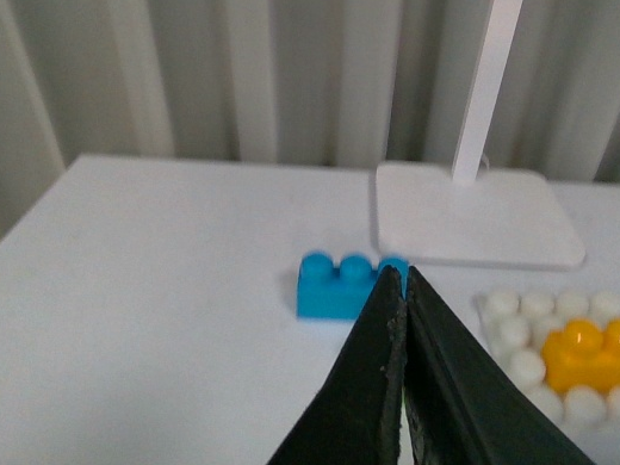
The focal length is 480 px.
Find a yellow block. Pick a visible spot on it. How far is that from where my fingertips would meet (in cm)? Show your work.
Where the fingertips would meet: pixel (396, 273), depth ≈ 10.2 cm
Yellow block: pixel (581, 355), depth ≈ 34.3 cm
Ahead = object depth - fingertip depth = 34.3 - 10.2 = 24.1 cm
Right of the fingertips ≈ 15.9 cm
Down from the fingertips ≈ 10.4 cm
Total distance = sqrt(ahead^2 + right^2 + down^2) = sqrt(24.1^2 + 15.9^2 + 10.4^2) = 30.7 cm
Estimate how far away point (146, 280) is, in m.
0.45
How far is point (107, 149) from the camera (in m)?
0.71
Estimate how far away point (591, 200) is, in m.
0.63
